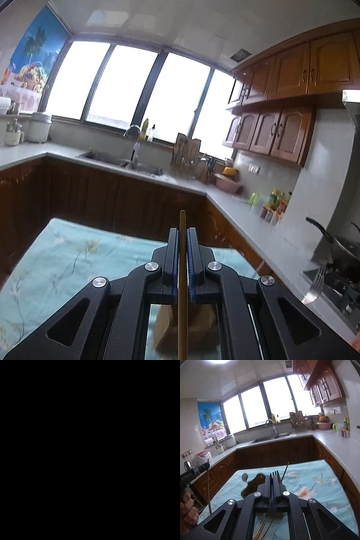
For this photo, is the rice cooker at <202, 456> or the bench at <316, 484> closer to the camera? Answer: bench
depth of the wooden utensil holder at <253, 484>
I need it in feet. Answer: 1.0
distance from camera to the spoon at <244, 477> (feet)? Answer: 1.1
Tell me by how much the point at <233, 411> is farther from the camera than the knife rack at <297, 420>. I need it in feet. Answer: 2.0
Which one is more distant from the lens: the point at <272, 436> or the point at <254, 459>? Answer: point at <272, 436>
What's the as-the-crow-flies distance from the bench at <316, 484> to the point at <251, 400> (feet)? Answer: 7.5
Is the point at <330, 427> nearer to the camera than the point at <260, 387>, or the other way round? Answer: point at <330, 427>
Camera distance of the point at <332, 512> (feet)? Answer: 0.6
